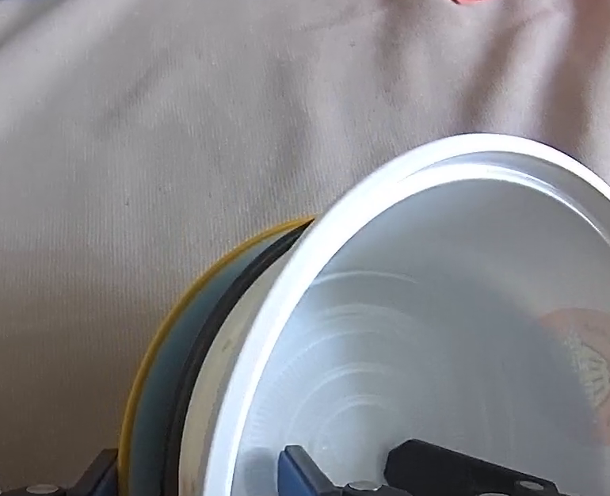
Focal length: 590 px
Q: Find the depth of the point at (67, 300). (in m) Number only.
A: 0.235
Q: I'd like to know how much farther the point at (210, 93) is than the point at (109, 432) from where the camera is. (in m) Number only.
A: 0.073
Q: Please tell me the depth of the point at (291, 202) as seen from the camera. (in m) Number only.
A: 0.261
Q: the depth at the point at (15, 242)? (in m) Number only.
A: 0.245
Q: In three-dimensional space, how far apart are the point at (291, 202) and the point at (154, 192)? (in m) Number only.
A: 0.061
